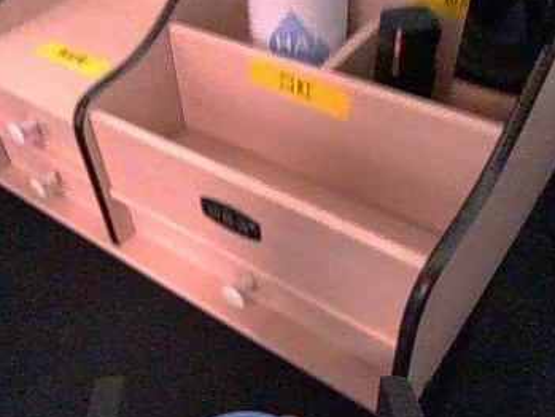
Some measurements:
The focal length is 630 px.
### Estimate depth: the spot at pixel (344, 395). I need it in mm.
270mm

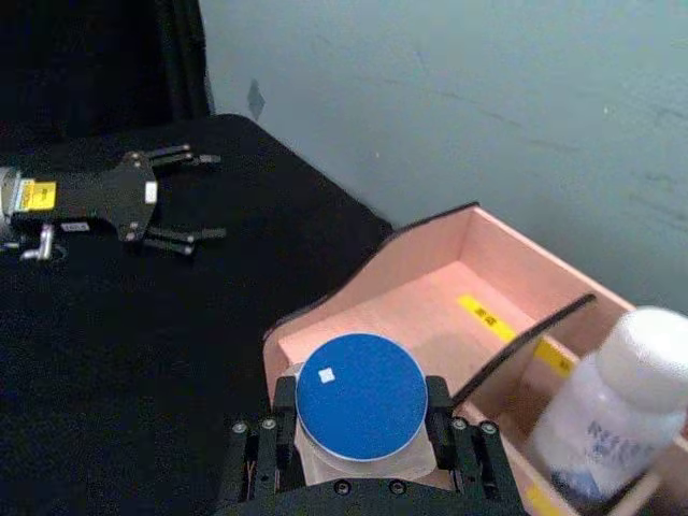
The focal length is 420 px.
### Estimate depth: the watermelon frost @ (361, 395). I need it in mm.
150mm

